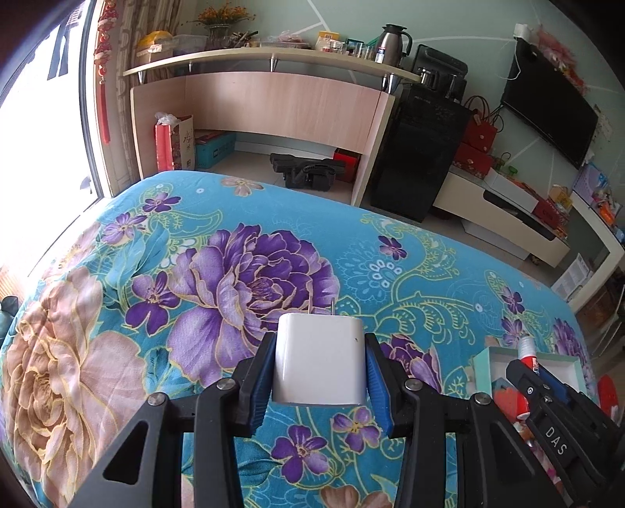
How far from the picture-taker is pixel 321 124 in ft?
3.749

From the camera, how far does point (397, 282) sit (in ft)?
0.953

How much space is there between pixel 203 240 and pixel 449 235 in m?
1.355

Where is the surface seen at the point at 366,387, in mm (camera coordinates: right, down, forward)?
(22, 49, 95)

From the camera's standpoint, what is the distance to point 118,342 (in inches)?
6.69

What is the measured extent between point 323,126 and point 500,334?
50.89 inches

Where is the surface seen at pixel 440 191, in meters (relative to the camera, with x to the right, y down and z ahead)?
(0.678, -0.460, 1.134)

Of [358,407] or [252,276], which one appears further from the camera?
[252,276]

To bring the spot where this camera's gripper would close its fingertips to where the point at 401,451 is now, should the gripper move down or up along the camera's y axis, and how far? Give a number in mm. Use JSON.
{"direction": "down", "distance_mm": 120}

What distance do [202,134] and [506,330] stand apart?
168.4 cm

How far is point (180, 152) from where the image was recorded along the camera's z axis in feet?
3.344

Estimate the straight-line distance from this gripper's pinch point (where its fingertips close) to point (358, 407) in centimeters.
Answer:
10.6

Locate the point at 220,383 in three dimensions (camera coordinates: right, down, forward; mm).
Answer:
(-34, 38, 73)

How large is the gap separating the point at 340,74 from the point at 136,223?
4.688 ft

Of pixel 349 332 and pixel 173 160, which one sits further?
pixel 173 160

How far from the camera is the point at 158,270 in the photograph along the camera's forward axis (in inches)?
9.18

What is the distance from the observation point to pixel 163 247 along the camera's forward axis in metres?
0.259

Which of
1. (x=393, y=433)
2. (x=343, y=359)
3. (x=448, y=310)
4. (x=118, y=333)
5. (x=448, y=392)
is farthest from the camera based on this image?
(x=448, y=310)

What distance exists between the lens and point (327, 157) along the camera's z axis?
1.397m

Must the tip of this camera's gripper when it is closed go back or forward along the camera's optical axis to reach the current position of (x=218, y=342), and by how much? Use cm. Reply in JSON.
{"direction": "forward", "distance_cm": 7.2}

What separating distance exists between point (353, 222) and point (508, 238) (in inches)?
58.49

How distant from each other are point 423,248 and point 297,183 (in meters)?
0.950

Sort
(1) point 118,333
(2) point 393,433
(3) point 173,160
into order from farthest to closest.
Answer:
(3) point 173,160 → (1) point 118,333 → (2) point 393,433

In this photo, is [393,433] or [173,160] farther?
[173,160]

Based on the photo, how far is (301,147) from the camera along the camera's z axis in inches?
55.30

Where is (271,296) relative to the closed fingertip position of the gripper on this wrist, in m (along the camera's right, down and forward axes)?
(-0.048, -0.013, 0.119)

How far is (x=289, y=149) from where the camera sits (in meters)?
1.438
